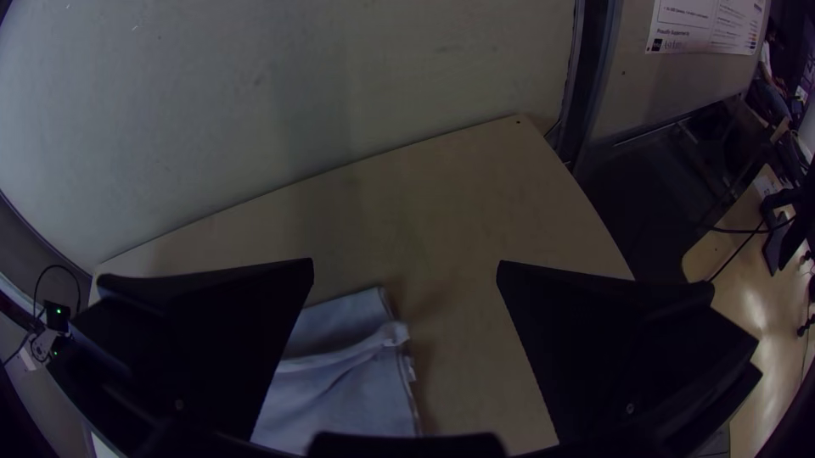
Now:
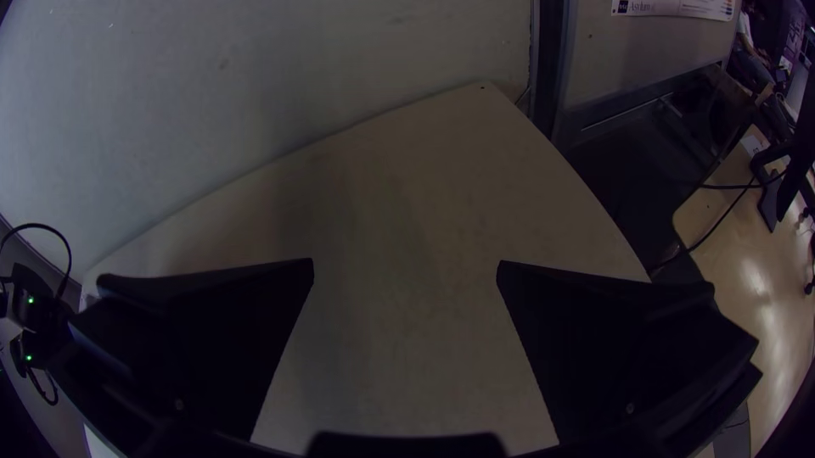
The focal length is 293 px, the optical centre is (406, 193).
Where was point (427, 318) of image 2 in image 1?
[457, 355]
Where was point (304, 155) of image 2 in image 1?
[336, 178]
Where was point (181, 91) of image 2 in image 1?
[209, 104]
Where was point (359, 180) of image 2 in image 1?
[394, 212]
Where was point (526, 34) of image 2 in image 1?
[564, 69]
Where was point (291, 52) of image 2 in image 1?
[331, 74]
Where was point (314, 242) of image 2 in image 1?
[348, 273]
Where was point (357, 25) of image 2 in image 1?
[401, 52]
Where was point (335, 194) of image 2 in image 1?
[370, 225]
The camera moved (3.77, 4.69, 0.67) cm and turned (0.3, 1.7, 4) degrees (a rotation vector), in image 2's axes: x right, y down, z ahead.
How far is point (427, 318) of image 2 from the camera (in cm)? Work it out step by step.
Match in image 1: (457, 355)
Lens distortion: too large to triangulate
Depth by eye ≈ 26.7 cm
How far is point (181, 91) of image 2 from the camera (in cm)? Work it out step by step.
Match in image 1: (209, 104)
Lens distortion: too large to triangulate
Depth by eye ≈ 32.1 cm
